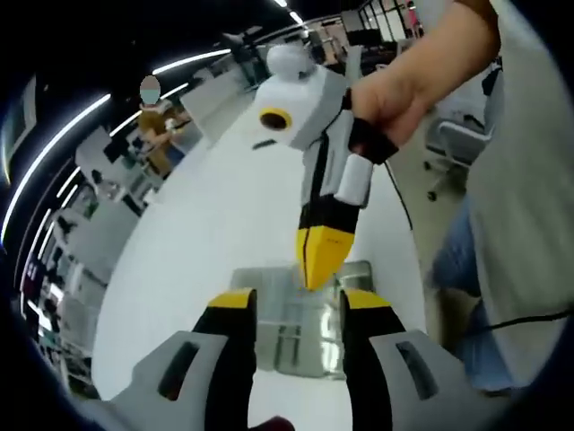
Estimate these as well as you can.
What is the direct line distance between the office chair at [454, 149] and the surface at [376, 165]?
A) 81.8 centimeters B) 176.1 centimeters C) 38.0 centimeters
A
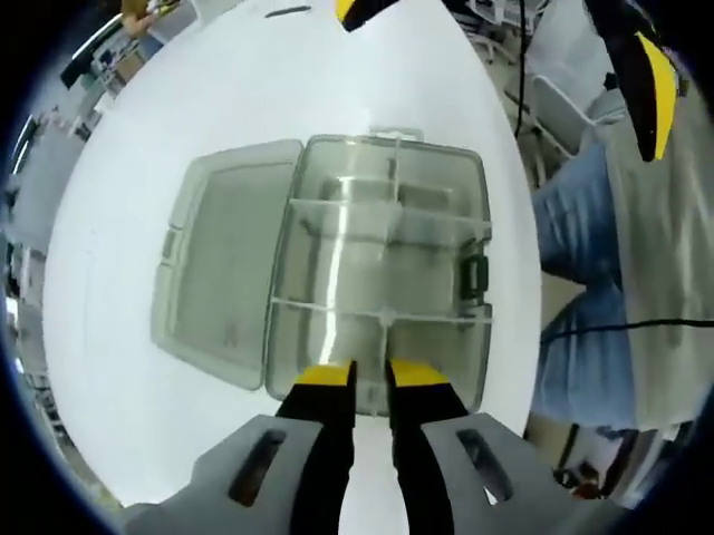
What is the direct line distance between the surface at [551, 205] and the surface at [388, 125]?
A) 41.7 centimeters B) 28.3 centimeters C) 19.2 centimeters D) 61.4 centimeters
B
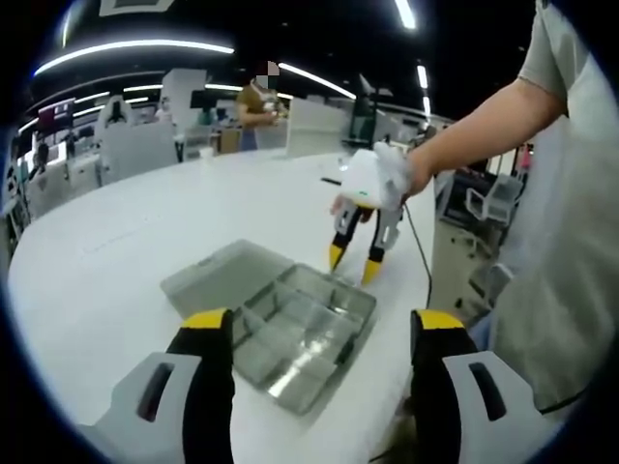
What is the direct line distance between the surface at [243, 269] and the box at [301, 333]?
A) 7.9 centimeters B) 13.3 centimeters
B
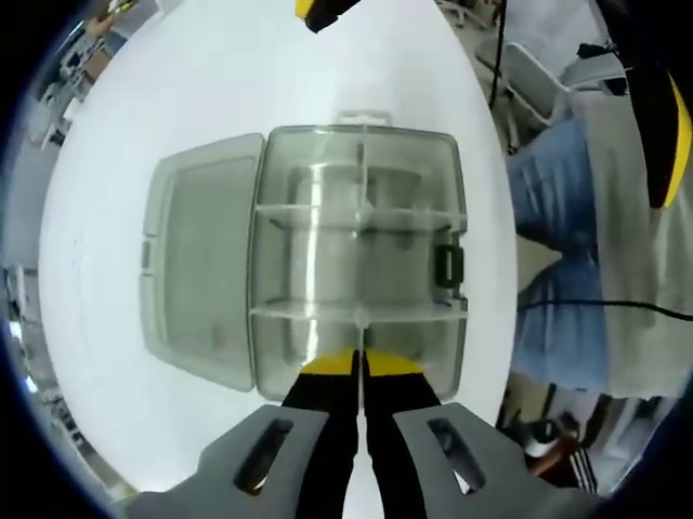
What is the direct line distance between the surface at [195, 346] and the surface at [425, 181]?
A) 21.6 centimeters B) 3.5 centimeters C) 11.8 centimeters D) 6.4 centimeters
A
